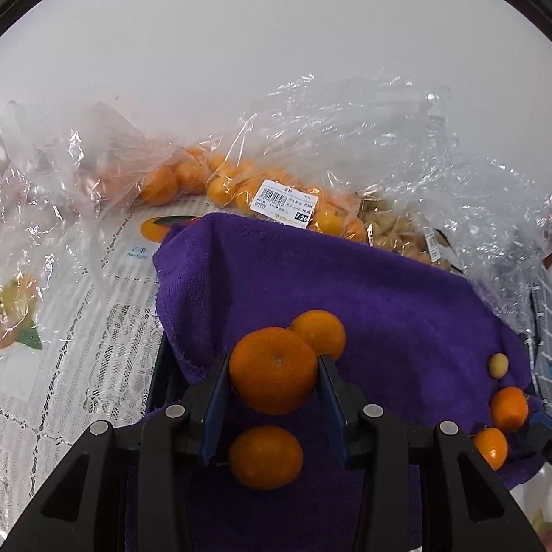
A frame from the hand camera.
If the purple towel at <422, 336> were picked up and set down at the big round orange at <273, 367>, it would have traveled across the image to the left.
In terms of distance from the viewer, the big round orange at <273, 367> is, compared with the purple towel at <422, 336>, closer.
